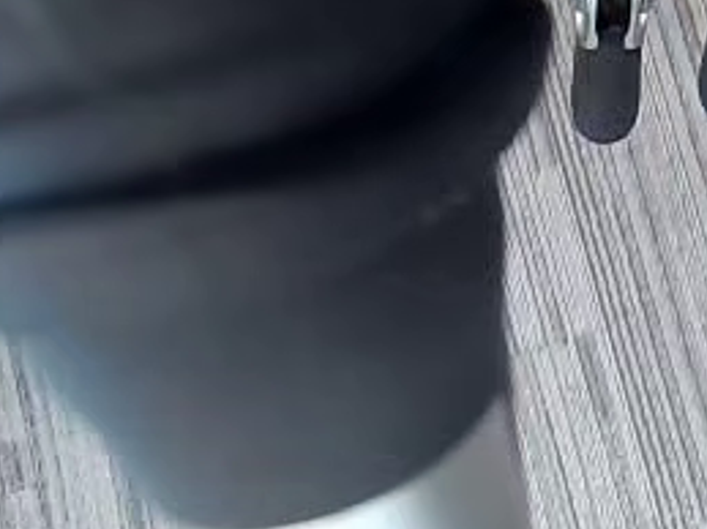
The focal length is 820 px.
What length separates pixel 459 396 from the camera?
7.2 cm

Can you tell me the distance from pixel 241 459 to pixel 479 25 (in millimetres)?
38

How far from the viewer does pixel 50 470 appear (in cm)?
93.5

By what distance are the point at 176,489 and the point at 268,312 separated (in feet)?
0.066

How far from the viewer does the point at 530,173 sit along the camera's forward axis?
0.643 metres

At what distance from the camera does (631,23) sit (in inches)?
7.60

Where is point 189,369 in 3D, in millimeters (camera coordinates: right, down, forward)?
(-12, 8, 64)

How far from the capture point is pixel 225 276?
59 mm

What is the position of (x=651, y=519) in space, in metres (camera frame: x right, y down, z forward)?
(0.223, 0.194, 0.597)

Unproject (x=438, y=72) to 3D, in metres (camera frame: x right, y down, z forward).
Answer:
(0.006, -0.014, 0.061)

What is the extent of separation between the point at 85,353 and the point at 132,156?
1.6 centimetres

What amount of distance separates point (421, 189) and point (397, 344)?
0.013 m

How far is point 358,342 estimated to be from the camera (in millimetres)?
66

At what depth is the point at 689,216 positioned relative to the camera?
22.72 inches

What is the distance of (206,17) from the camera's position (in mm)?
55

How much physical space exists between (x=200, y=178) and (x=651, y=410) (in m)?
0.598

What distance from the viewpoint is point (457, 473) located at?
74 mm
